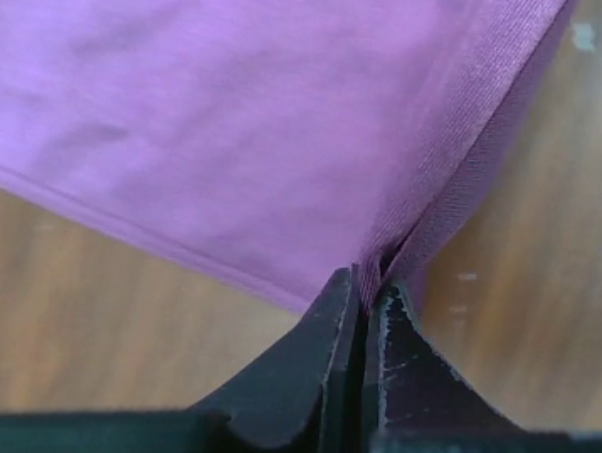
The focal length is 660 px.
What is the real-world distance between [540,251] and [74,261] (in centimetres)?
14.4

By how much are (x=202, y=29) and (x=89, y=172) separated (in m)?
0.058

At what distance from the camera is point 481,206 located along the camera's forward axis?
176 mm

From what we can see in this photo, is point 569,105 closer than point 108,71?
Yes

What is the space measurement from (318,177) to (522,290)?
6.6cm

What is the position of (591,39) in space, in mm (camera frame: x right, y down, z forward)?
(76, -49, 160)

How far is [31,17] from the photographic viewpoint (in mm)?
213

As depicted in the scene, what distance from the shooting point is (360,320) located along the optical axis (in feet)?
0.376

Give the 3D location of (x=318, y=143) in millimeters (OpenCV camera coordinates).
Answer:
(5, -24, 189)

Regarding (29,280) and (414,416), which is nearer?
(414,416)

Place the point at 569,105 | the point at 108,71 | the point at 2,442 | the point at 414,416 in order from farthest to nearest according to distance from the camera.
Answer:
the point at 108,71 → the point at 569,105 → the point at 414,416 → the point at 2,442

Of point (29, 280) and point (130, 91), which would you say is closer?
point (130, 91)

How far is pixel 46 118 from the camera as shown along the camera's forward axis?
0.710 feet

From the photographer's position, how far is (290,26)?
186mm

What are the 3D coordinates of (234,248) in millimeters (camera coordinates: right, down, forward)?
(-19, 6, 202)

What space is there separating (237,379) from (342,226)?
0.103 metres

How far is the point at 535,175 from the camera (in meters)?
0.170

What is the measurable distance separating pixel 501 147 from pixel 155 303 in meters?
0.117

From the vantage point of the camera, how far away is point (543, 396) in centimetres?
18.1

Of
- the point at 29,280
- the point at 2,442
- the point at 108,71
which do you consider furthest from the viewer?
the point at 29,280

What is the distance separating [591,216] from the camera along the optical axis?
6.61 inches

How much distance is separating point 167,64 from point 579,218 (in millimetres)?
127

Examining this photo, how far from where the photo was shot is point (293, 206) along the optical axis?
0.194 m
